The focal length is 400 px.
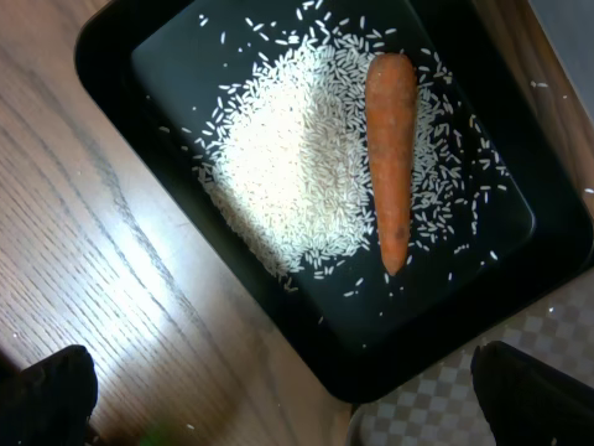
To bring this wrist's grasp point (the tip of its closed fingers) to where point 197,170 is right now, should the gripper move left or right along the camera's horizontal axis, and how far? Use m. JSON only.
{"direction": "left", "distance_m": 0.058}

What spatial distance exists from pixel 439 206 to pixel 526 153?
5.9 centimetres

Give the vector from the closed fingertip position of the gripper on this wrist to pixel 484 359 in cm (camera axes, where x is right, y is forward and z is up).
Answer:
(4.6, -0.6, 0.4)

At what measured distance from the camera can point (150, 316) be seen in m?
0.28

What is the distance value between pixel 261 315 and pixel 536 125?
0.670 ft

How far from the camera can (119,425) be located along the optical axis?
0.29 metres

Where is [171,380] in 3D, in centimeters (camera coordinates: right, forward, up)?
(-9.2, 28.8, -11.5)

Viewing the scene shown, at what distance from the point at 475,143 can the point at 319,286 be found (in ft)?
0.45

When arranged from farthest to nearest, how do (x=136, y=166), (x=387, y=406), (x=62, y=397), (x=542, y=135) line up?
(x=387, y=406) > (x=136, y=166) > (x=542, y=135) > (x=62, y=397)

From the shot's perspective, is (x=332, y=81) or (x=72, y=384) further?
(x=332, y=81)

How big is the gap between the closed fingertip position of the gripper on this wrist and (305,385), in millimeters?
218

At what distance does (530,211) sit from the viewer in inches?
10.71

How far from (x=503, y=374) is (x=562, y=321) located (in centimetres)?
25.6

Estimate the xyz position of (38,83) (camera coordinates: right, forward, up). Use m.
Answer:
(-0.157, 0.236, 0.084)

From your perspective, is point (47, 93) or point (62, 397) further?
point (47, 93)

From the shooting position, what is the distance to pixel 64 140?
0.24 meters

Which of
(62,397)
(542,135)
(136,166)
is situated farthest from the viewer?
(136,166)

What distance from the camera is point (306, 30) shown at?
23.6 centimetres

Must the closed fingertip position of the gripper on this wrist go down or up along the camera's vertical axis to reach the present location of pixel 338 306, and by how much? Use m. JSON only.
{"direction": "down", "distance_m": 0.024}

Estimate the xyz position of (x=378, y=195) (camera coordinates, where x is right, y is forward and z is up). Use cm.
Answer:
(4.9, 24.9, 1.7)

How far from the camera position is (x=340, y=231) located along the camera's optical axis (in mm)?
265

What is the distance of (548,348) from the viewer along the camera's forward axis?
0.29 m

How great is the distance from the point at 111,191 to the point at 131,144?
0.177 feet

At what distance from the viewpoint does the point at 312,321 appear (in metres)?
0.28

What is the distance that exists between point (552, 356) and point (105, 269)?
32.2 centimetres

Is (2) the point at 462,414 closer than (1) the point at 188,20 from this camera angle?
No

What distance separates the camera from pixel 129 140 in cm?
21.3
